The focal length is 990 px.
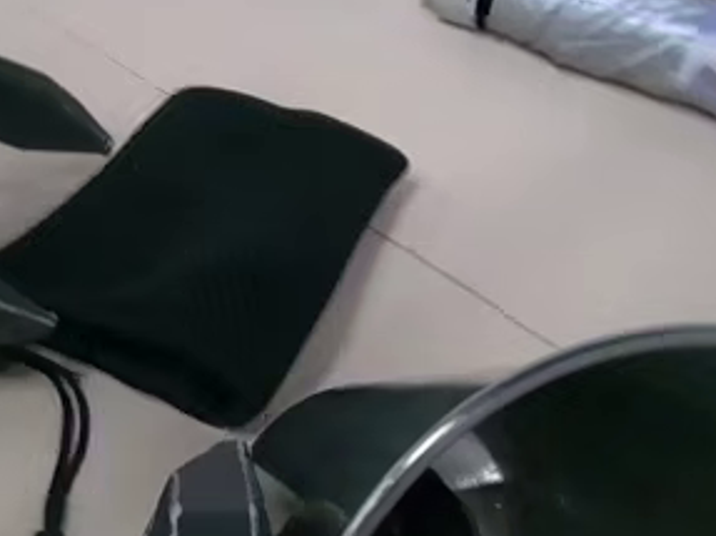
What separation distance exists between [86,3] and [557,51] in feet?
0.70

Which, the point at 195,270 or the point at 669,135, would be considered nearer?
the point at 195,270

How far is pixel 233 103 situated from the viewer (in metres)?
0.38

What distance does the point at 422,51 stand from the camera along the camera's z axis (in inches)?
18.52

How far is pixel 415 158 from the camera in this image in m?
0.40

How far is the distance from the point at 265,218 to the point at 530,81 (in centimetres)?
18.0

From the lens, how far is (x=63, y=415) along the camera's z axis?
0.26 meters

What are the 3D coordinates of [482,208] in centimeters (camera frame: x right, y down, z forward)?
(4.4, -2.1, 37.7)

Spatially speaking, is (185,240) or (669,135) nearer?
(185,240)

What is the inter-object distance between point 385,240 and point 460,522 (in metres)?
0.28

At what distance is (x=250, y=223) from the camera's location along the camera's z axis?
1.070ft

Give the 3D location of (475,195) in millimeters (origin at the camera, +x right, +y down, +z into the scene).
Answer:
(42, -26, 384)

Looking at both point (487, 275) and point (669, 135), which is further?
point (669, 135)

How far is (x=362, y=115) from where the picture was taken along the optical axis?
1.372 ft

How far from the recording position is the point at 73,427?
259 millimetres

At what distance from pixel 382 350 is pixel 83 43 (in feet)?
0.71

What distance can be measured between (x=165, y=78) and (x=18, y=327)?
0.610ft

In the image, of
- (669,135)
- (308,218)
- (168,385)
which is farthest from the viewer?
(669,135)

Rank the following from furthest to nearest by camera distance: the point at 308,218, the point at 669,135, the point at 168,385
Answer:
the point at 669,135 → the point at 308,218 → the point at 168,385

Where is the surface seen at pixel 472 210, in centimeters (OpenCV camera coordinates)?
(4.1, -2.0, 37.6)

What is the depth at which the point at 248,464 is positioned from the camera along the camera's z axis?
8.4 cm

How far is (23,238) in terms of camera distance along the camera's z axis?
0.994 ft

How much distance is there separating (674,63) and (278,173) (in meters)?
0.19
